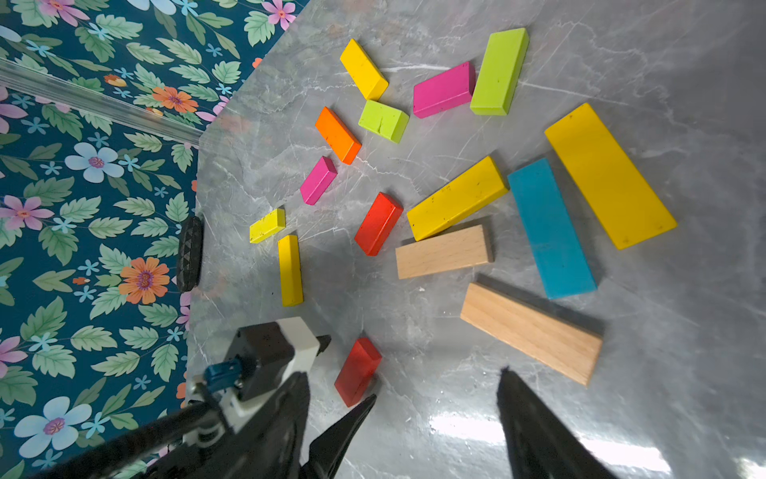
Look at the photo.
1. Which way and how far, horizontally and vertically, to line the fingers up with the long yellow block at 634,216? Give it in mm.
142 mm right / 26 mm up.
2. Sideways adjustment for the red block at 363,360? Give it in mm.
30 mm left.
3. how much do we shift the wrist sideways to center the fingers on the long plain wood block at 546,338
Give it in mm.
103 mm right.
4. How far forward along the gripper's axis does the long plain wood block at 546,338 sit relative to the gripper's fingertips? Give it in mm.
70 mm.
